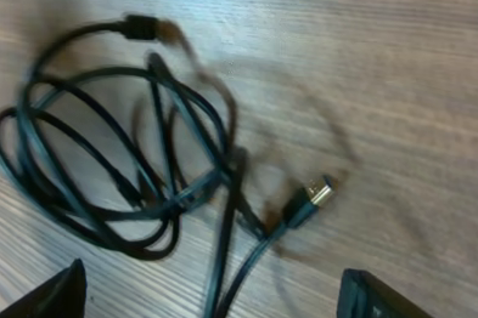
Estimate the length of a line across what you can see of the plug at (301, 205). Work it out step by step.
True span ≈ 3.6 cm
Edge pixels: (283, 222), (330, 178)
Apparent span = √((330 - 283)² + (222 - 178)²) = 64 px
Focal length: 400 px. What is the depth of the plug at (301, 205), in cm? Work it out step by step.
Depth = focal length · true span / apparent span = 400 · 3.6 / 64 = 22.5 cm
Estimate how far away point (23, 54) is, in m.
0.313
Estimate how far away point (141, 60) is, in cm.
25.1
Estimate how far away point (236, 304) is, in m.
0.247
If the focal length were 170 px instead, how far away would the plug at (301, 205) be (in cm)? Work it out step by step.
Depth = focal length · true span / apparent span = 170 · 3.6 / 64 = 9.6 cm
